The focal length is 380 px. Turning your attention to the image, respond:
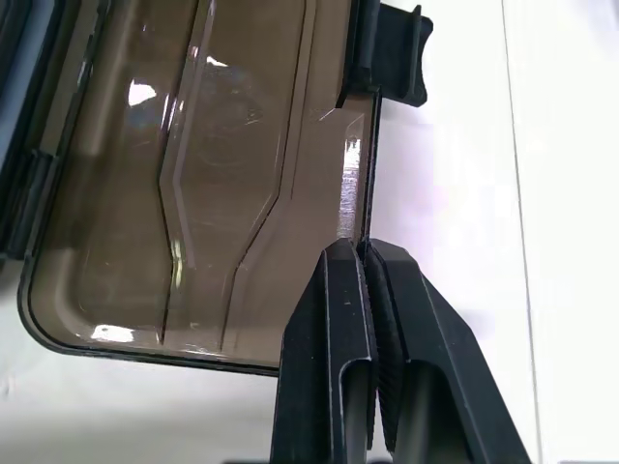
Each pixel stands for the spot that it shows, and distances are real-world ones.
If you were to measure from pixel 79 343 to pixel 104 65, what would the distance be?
93 mm

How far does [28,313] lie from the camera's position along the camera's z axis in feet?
0.36

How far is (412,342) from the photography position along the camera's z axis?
0.06 meters

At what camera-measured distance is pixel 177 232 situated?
0.12 m

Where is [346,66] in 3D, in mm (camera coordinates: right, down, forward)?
(14, -57, 131)

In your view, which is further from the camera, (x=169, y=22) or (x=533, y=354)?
(x=533, y=354)

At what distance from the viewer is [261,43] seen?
0.457 ft

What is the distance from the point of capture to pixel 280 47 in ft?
0.46

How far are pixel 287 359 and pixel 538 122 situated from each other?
0.815ft

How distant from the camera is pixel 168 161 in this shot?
0.13 metres

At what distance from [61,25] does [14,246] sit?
7.2 centimetres

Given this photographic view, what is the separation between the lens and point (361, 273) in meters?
0.08

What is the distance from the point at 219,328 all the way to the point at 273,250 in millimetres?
29

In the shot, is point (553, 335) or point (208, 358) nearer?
point (208, 358)

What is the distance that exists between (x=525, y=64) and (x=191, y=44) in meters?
0.22

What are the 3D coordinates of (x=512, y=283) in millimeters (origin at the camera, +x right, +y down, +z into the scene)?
(109, 27, 199)

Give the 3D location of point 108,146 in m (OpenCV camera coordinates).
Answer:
(-0.065, -0.028, 0.125)

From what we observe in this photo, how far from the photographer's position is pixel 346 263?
0.256 feet

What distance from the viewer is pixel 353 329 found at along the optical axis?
0.206 ft

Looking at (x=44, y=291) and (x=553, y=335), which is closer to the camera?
(x=44, y=291)

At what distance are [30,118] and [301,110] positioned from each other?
0.09 m
